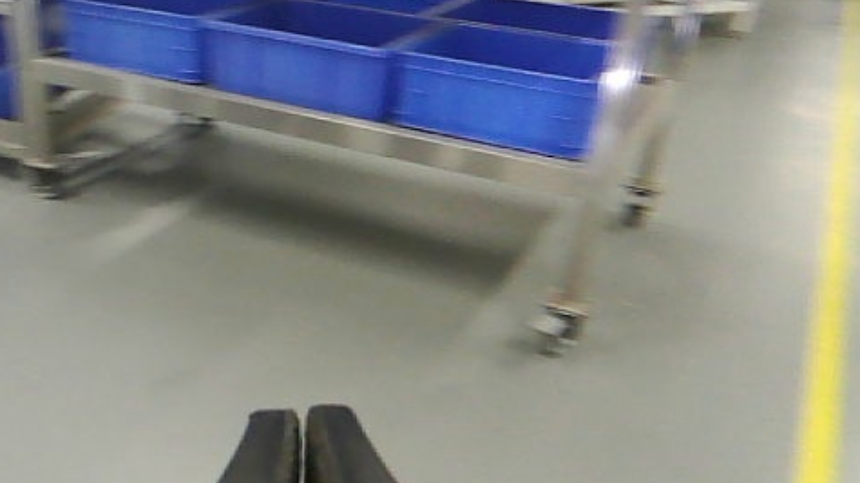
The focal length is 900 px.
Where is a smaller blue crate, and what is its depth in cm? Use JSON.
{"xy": [513, 89], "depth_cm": 181.5}
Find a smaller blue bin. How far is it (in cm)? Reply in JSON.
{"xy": [140, 26], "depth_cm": 219.7}
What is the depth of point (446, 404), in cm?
170.0
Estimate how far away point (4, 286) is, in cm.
204.2
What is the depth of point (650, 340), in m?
1.92
